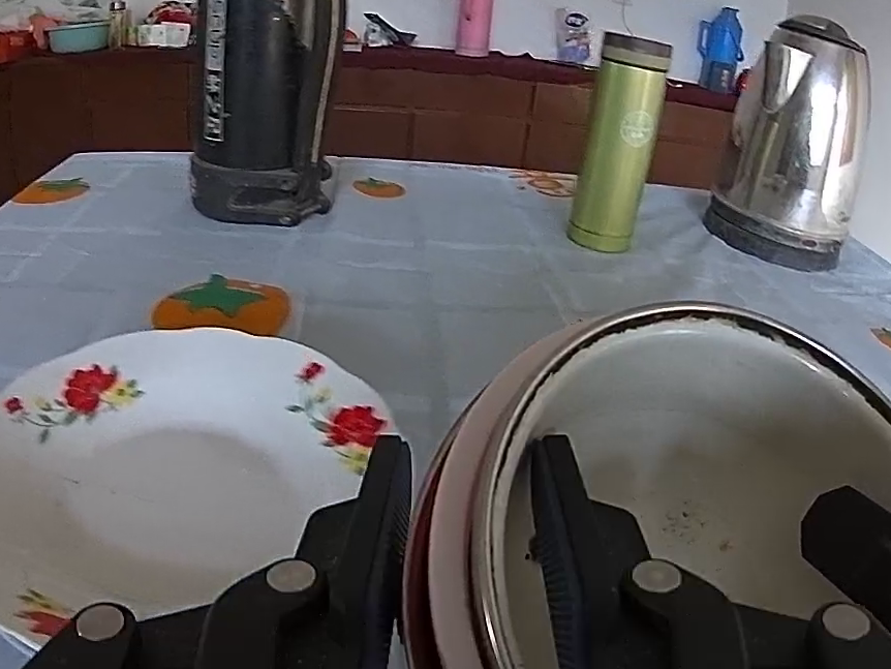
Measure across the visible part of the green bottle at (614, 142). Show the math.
True size ≈ 5.6 cm
Endpoints: (587, 137), (652, 150)
Size in pixels = √((652 - 587)² + (150 - 137)²) = 66 px
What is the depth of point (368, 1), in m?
2.316
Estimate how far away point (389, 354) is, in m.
0.362
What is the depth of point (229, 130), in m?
0.479
